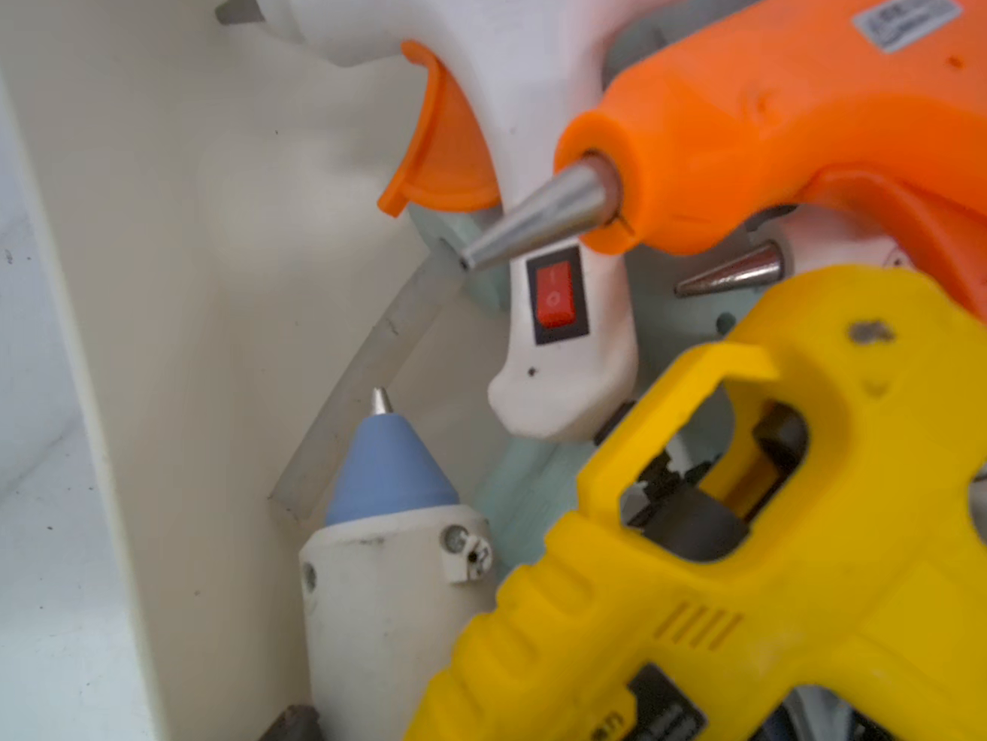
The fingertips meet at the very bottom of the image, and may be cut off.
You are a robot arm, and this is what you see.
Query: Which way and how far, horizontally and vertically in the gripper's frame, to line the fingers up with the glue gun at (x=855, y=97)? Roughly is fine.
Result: In the tool frame, pointing the fingers straight at the glue gun at (x=855, y=97) calls for a shift of 2 inches to the right and 4 inches up.
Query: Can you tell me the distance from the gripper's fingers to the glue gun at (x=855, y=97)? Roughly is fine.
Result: From the fingertips, the distance to the glue gun at (x=855, y=97) comes to 4 inches.
